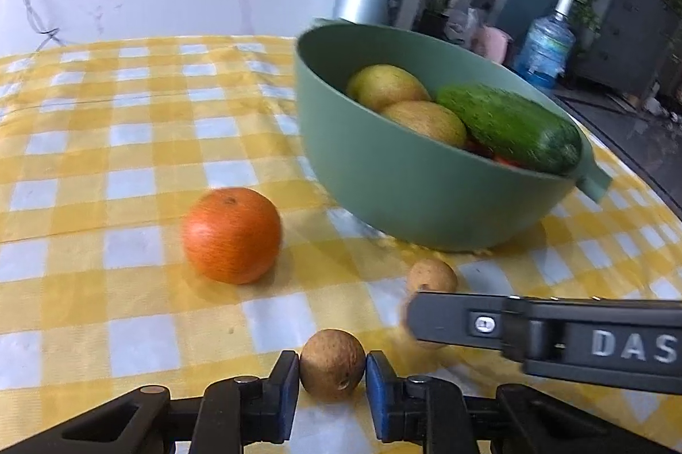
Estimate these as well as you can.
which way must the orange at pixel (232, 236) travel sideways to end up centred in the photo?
Right
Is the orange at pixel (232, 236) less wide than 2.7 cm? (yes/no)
No
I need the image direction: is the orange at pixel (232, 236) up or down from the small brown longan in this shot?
Up
